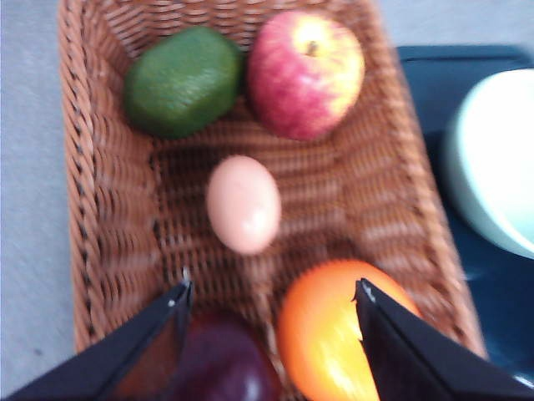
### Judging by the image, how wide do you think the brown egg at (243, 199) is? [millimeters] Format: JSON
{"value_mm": 44}

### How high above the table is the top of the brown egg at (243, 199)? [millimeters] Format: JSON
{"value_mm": 51}

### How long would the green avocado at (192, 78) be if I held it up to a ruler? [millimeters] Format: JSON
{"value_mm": 79}

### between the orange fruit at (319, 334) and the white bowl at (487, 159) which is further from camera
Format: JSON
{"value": "white bowl"}

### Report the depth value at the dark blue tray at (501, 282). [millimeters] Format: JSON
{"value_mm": 290}

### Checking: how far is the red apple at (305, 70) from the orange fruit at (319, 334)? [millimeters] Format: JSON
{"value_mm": 141}

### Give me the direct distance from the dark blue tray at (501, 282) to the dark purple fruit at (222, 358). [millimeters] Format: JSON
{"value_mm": 227}

